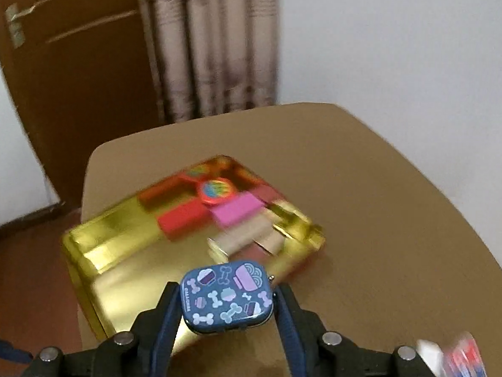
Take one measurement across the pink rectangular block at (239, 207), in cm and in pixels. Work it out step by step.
Physical size ≈ 5.9 cm
Endpoints: (215, 221), (257, 198)
Apparent size = sqrt((257 - 215)^2 + (221 - 198)^2) = 48 px
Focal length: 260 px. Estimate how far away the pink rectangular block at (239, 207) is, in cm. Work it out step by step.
Depth = focal length * physical size / apparent size = 260 * 5.9 / 48 = 32.0 cm
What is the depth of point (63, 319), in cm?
82.3
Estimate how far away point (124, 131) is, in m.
0.877
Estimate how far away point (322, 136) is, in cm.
46.4
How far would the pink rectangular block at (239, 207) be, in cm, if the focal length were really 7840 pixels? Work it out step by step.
Depth = focal length * physical size / apparent size = 7840 * 5.9 / 48 = 963.7 cm
